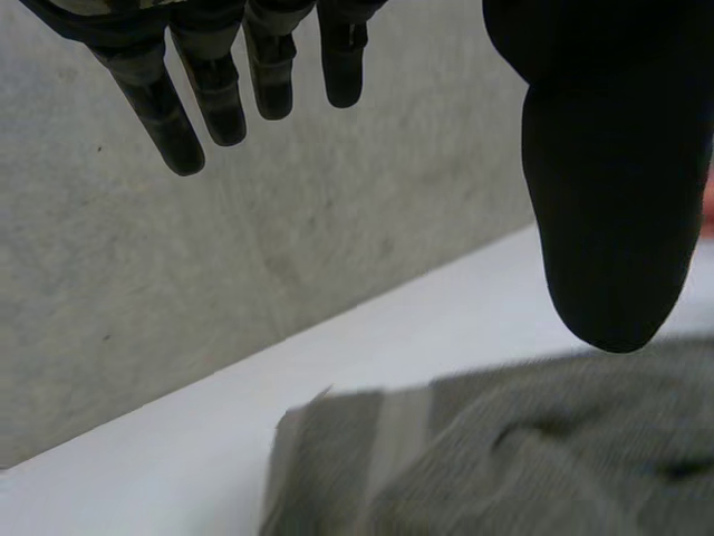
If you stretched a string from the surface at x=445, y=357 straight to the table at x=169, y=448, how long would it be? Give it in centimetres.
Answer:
28.8 cm
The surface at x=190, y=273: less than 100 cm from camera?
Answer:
yes
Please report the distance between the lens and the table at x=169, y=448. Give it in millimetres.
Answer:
427 mm
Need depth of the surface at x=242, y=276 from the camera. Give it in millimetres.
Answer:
617 mm
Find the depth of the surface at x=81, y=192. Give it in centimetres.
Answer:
51.6 cm
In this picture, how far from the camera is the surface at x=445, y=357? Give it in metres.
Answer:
0.445 m
